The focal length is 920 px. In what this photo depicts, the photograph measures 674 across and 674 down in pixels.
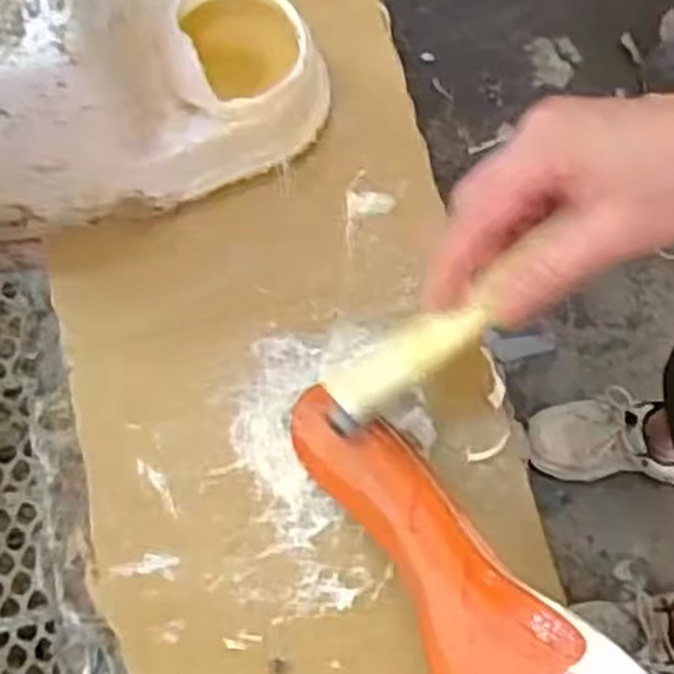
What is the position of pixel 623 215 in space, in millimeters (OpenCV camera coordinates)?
(106, -45, 335)

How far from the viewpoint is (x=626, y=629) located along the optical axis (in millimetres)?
1043

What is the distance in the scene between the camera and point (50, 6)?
356 mm

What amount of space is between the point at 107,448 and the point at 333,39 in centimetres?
24.2

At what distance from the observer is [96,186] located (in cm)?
43.6

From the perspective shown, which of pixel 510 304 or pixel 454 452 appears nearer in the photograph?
pixel 510 304

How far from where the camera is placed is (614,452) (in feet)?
3.60

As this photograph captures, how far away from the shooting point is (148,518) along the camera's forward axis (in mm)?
411

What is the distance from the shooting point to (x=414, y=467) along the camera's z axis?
14.07 inches

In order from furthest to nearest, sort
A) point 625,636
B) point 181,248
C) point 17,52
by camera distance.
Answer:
1. point 625,636
2. point 181,248
3. point 17,52

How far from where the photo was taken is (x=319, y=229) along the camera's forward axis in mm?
454

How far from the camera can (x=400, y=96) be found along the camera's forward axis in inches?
18.89

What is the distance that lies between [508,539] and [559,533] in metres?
0.81

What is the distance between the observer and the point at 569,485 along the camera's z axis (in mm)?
1181

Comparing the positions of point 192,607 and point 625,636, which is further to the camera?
point 625,636

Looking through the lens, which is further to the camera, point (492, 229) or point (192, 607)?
point (192, 607)

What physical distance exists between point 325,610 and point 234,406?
0.330 feet

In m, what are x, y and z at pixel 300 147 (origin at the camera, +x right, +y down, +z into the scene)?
(-0.018, -0.094, 0.457)

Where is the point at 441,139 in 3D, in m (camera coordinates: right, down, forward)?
(0.156, -0.294, 1.362)

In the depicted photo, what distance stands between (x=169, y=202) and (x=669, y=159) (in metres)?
0.24

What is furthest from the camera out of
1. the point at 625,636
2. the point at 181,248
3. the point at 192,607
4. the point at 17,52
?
the point at 625,636

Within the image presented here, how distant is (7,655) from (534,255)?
0.34 metres

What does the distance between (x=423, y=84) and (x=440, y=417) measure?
1012mm
